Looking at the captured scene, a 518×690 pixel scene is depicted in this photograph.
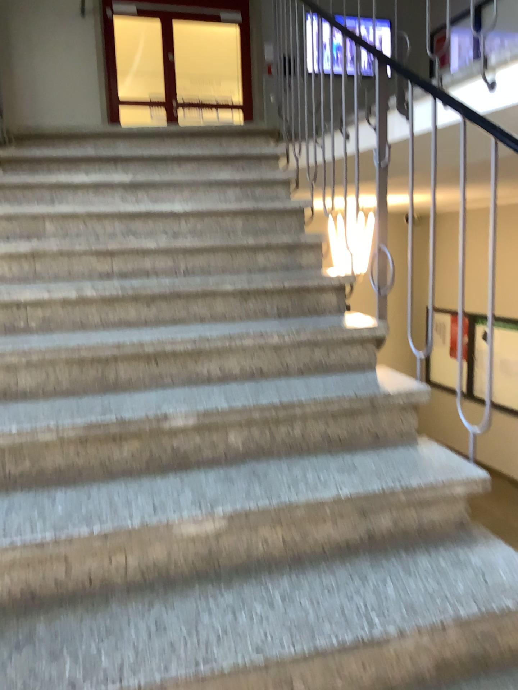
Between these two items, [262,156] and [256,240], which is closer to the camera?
[256,240]

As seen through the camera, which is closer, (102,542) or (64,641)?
(64,641)

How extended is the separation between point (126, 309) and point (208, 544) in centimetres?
105

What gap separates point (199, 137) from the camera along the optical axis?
3.47 meters

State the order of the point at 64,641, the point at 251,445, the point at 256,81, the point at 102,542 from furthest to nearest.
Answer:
the point at 256,81, the point at 251,445, the point at 102,542, the point at 64,641

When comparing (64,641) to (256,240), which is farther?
(256,240)

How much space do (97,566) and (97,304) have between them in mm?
1074

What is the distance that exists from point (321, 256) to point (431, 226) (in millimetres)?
696

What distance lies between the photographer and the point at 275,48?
142 inches

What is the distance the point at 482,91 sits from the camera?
8.00ft

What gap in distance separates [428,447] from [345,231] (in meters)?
0.98

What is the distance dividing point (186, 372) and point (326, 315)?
62 centimetres

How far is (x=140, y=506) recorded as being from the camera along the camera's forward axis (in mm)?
1402

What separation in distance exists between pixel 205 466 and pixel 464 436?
0.75 meters

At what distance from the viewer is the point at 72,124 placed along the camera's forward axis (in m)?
3.50

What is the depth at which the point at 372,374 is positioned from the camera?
1.94 m

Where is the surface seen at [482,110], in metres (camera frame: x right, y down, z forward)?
(0.95, -0.96, 2.44)

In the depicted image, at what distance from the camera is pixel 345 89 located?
3.14m

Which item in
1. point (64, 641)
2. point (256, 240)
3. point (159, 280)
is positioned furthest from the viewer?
point (256, 240)

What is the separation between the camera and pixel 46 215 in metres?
2.66

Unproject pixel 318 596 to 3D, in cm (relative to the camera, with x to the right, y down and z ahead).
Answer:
(13, 58, 129)

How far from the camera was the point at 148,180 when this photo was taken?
3.01 m

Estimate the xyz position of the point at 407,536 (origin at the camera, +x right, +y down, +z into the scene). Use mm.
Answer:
(394, 524, 1521)
